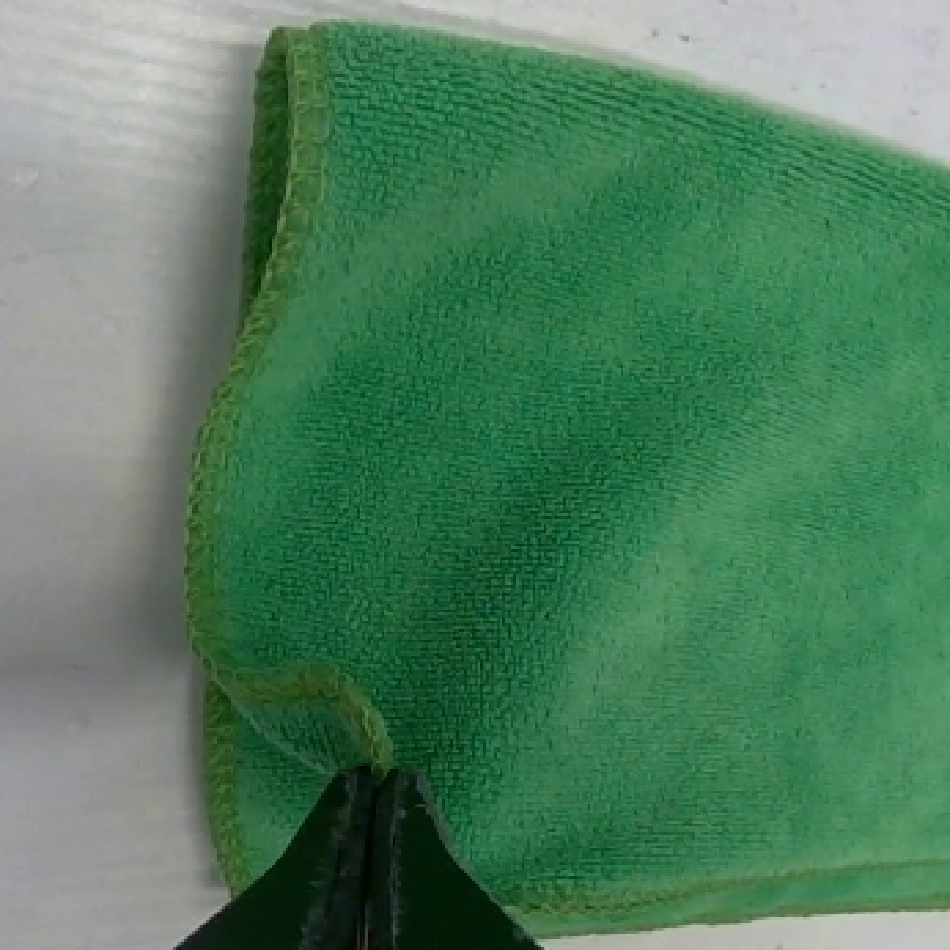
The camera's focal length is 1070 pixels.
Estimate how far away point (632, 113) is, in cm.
16.3
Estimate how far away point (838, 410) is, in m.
0.200
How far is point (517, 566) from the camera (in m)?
0.180
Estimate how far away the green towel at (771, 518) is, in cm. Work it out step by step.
Real span ~ 15.7 cm
Edge pixels: (714, 919), (828, 131)
Span in the image = sqrt((828 - 714)**2 + (919 - 131)**2) = 796 px
Depth = focal length * real span / span in the image = 1070 * 15.7 / 796 = 21.1 cm
